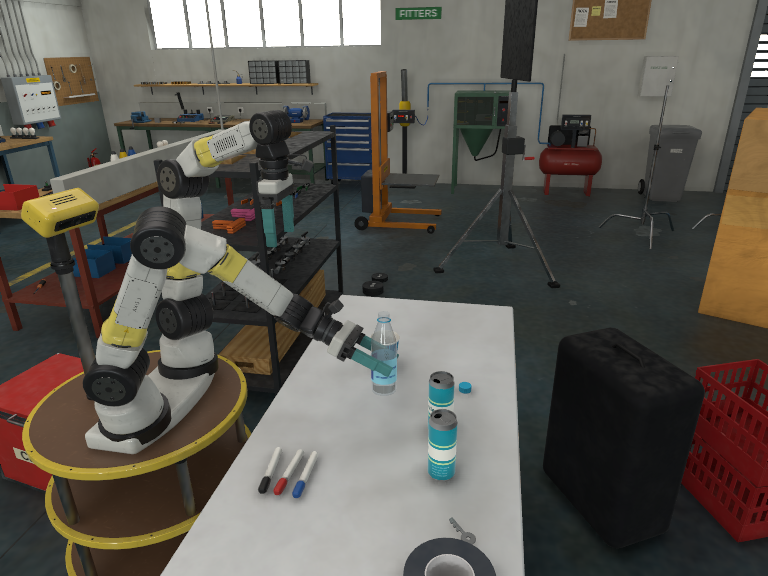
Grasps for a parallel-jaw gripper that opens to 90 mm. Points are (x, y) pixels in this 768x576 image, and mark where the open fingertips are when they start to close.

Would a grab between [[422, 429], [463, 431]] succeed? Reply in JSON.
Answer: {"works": true}

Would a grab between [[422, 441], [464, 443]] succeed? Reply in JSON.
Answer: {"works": false, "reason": "slips"}

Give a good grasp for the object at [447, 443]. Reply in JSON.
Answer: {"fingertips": [[424, 428], [461, 430]]}

